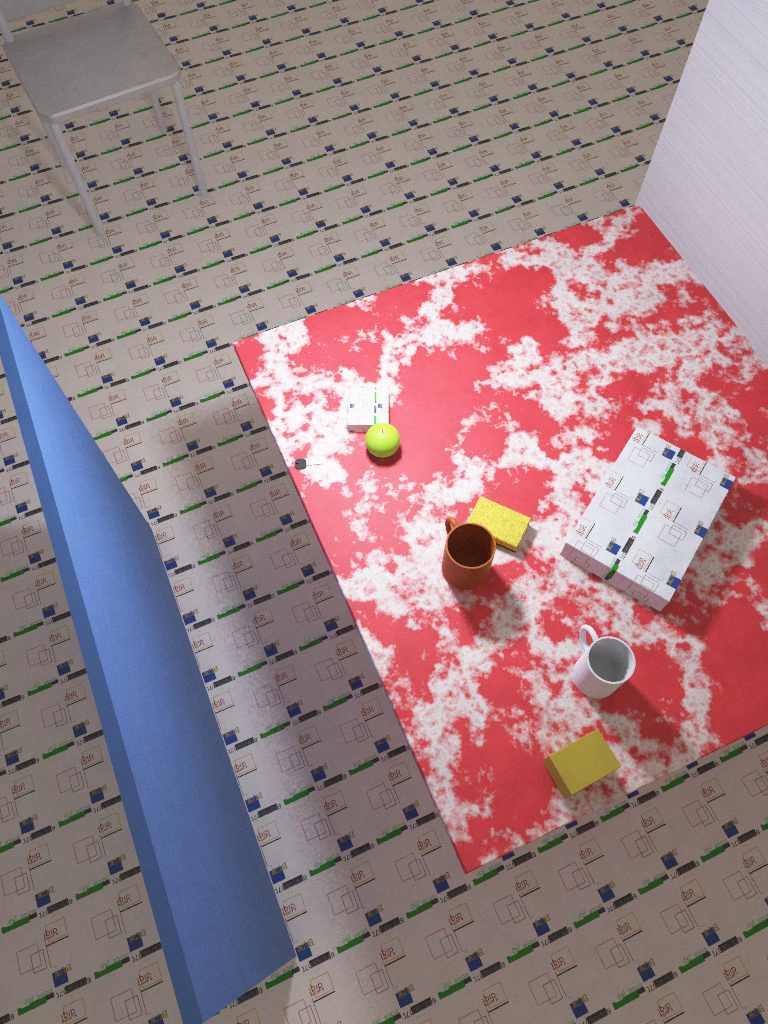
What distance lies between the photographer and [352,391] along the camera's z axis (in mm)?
1548

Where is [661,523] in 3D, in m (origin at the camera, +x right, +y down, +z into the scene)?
(0.495, 0.021, 1.387)

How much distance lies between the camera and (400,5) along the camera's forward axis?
10.516ft

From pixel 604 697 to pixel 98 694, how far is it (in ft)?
2.635

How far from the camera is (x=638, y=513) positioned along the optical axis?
139.6 centimetres

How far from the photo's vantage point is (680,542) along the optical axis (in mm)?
1371

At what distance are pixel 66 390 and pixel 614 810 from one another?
193.0cm

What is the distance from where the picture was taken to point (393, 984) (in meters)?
1.687

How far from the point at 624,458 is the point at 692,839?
977mm

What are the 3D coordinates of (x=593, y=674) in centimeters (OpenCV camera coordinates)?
(32.9, 25.5, 122.2)

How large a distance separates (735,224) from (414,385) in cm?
71.1

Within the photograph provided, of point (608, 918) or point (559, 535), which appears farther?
point (608, 918)

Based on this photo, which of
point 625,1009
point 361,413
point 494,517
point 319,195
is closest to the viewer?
point 494,517

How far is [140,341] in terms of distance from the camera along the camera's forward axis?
2.451m

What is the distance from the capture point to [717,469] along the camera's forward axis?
4.708ft

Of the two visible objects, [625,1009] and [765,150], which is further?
[625,1009]

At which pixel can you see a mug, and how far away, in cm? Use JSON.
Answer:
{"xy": [604, 663], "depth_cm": 132.9}

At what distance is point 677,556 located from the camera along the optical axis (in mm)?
1359

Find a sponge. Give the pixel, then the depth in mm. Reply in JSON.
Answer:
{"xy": [501, 523], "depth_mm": 1420}
